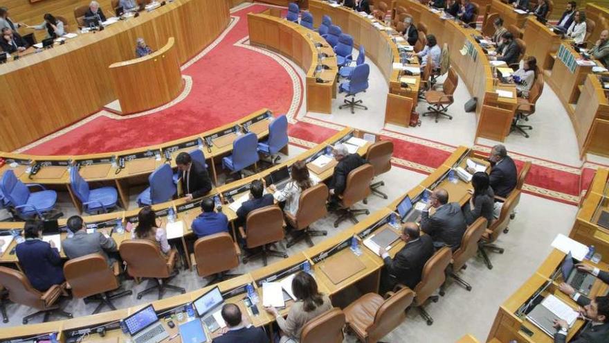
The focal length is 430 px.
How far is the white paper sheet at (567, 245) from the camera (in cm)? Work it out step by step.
Edge pixels: (554, 238), (587, 255)
Actual size ~ 39.5 cm
Apparent size = sqrt((587 - 554)**2 + (255 - 238)**2) = 37 px
Depth = focal length * actual size / apparent size = 430 * 39.5 / 37 = 459.1 cm
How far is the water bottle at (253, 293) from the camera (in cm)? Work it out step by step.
Edge pixels: (247, 284), (256, 303)
Actual size ~ 21.5 cm
Apparent size = sqrt((256 - 247)**2 + (303 - 284)**2) = 21 px
Depth = focal length * actual size / apparent size = 430 * 21.5 / 21 = 440.2 cm
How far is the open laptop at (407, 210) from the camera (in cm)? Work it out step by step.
Edge pixels: (398, 203), (416, 220)
Actual size ~ 31.1 cm
Apparent size = sqrt((416 - 398)**2 + (220 - 203)**2) = 25 px
Depth = focal length * actual size / apparent size = 430 * 31.1 / 25 = 534.9 cm
